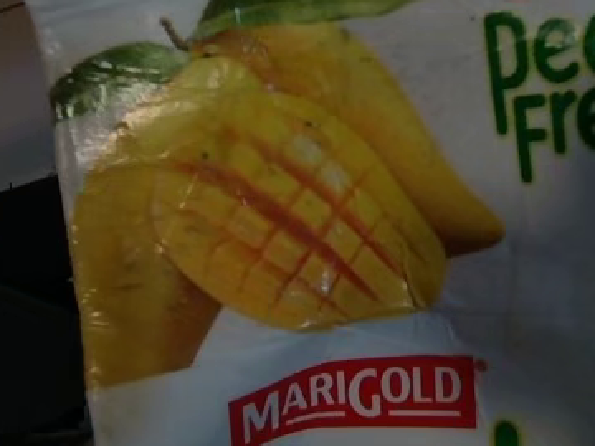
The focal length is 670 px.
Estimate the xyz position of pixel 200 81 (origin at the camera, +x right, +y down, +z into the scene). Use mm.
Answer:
(-9, -14, 65)

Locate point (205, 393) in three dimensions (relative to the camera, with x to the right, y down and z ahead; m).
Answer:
(-0.009, 0.017, 0.069)

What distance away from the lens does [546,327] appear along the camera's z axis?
0.06 metres

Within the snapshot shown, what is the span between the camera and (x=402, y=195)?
6.4 centimetres

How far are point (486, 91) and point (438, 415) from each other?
32 millimetres

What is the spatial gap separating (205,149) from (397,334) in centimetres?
2.6

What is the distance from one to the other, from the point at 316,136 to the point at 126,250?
2.2 cm

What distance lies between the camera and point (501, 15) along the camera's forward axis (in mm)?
59

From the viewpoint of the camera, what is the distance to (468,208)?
0.06 meters

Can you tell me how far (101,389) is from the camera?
0.230 ft

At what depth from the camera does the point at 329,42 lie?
6.2 centimetres

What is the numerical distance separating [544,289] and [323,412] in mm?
25

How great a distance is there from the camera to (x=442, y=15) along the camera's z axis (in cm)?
6.0

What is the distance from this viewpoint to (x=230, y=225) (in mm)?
66

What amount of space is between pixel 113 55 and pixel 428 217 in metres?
0.03

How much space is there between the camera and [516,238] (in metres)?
0.06

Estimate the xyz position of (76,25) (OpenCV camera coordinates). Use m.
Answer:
(-0.021, -0.019, 0.067)

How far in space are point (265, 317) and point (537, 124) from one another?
0.106ft
